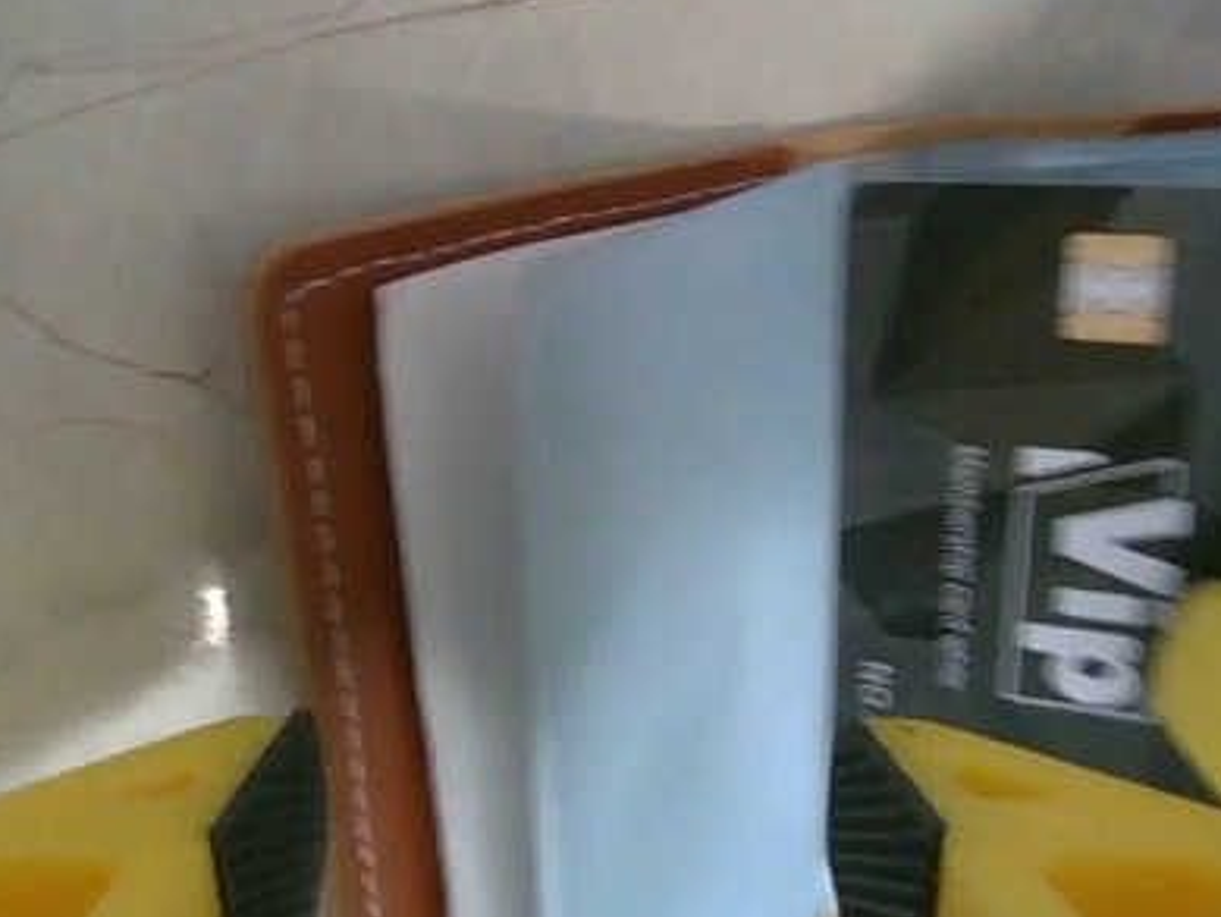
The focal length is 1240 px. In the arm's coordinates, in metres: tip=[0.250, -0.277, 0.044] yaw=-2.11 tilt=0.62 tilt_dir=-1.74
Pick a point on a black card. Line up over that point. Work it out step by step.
Black card: at (1122, 412)
Spot straight below the gripper: (457, 675)
Gap right in the image ≈ 0.067 m
Gap up in the image ≈ 0.016 m
Image right, in the arm's axes = (cos(yaw), sin(yaw)) = (cos(-2.11), sin(-2.11)) = (-0.513, -0.858)
Image up, in the arm's axes = (-sin(yaw), cos(yaw)) = (0.858, -0.513)
Move = gap right · image right + gap up · image up = 0.067 · (-0.513, -0.858) + 0.016 · (0.858, -0.513) = (-0.021, -0.066) m
Target = tip + move = (0.250, -0.277) + (-0.021, -0.066) = (0.229, -0.343) m
Length of the move = √((-0.021)² + (-0.066)²) = 0.069 m
Already lined up (within 0.02 m)? 0.069 ≥ 0.02, so no
